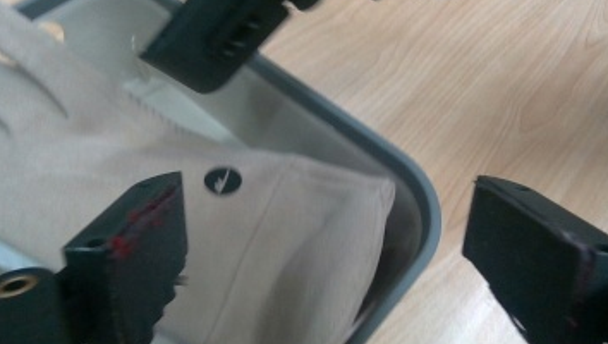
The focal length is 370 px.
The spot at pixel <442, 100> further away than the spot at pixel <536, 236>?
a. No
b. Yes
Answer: b.
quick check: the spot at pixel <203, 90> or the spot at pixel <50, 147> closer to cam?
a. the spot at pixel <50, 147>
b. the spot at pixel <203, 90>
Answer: b.
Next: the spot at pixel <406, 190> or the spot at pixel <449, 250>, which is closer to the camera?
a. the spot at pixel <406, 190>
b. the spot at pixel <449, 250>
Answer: a.
